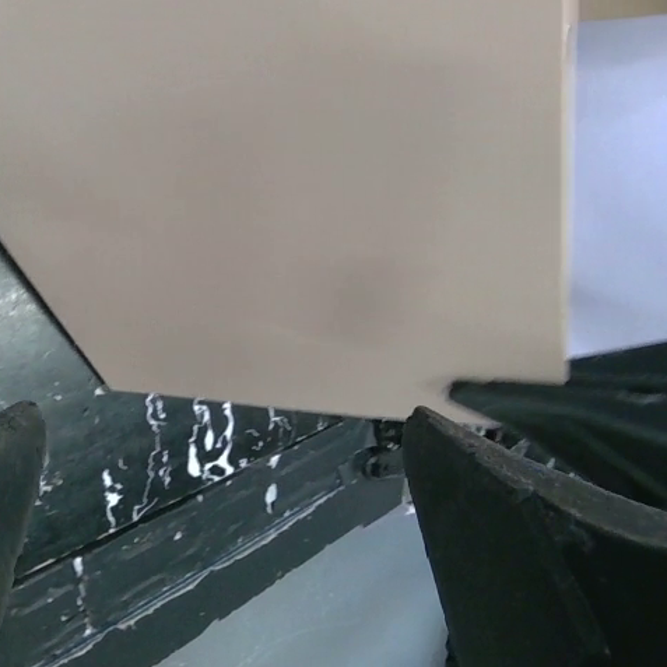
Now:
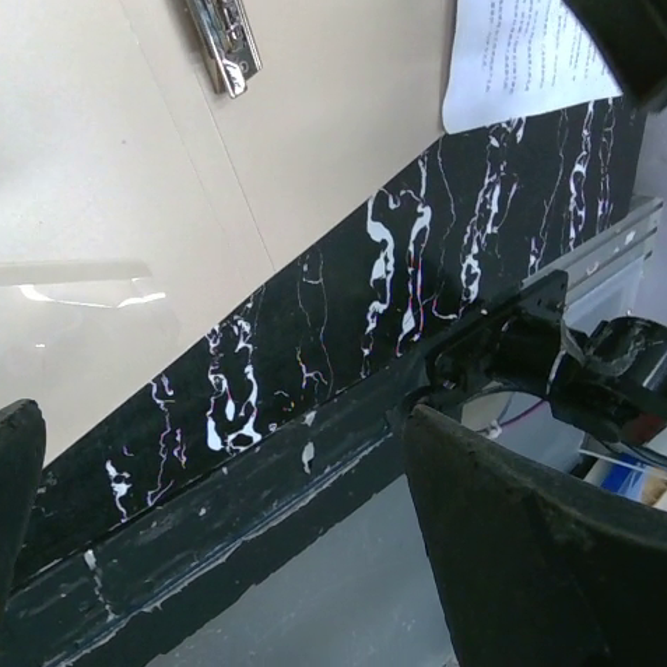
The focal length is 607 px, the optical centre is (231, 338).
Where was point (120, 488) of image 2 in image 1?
[112, 498]
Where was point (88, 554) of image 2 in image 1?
[77, 561]
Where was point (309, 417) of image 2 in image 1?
[274, 459]
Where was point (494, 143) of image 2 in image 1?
hidden
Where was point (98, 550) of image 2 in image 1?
[86, 558]
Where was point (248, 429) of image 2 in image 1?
[222, 461]
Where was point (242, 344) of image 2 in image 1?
hidden
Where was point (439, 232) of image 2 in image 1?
hidden
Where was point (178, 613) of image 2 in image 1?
[148, 637]
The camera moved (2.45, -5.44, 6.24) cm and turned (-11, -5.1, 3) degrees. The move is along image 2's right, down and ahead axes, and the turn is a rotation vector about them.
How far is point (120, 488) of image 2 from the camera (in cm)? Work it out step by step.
Same point in image 1: (112, 498)
Lens distortion: small
With the camera's turn undone = (112, 498) rotated by (11, 5.1, -3) degrees = (175, 381)
Shift in y = 381 - 488 = -107 px
Pixels from centre = 381 - 338 = 43 px
Depth = (focal length · move down - pixels from centre · move ahead) / shift = (607 · (-5.44) - 43 · 6.24) / (-107) = (-3302.08 - 268.32) / (-107) = -3570.4 / (-107) = 33.4 cm
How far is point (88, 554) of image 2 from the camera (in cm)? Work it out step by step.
Same point in image 1: (77, 561)
Lens distortion: small
With the camera's turn undone = (77, 561) rotated by (11, 5.1, -3) degrees = (148, 439)
Shift in y = 439 - 554 = -115 px
Pixels from centre = 439 - 338 = 101 px
Depth = (focal length · move down - pixels from centre · move ahead) / shift = (607 · (-5.44) - 101 · 6.24) / (-115) = (-3302.08 - 630.24) / (-115) = -3932.32 / (-115) = 34.2 cm
